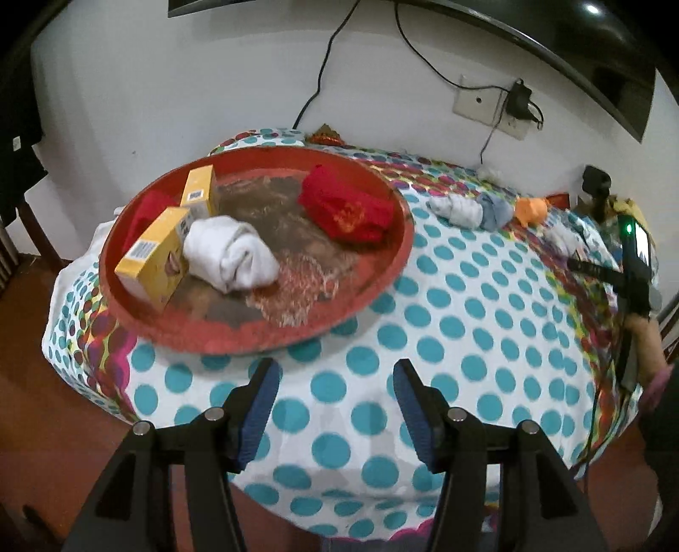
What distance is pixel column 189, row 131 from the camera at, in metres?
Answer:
0.428m, roughly.
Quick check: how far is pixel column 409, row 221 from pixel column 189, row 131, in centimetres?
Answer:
Around 52.7cm.
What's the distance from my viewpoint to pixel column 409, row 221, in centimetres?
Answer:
About 23.0cm from the camera.
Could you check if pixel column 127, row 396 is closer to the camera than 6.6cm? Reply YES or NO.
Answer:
NO
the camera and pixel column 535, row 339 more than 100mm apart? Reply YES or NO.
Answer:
YES
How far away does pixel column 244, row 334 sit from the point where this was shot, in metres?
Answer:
Estimated at 0.185m.
